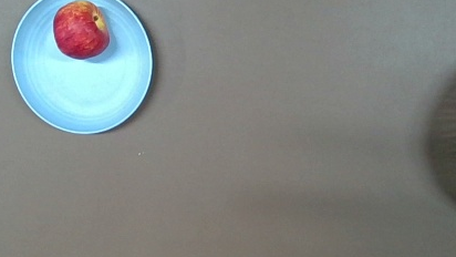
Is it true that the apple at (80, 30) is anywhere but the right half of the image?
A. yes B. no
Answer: A
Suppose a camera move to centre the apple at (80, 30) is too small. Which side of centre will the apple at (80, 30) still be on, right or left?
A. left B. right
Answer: A
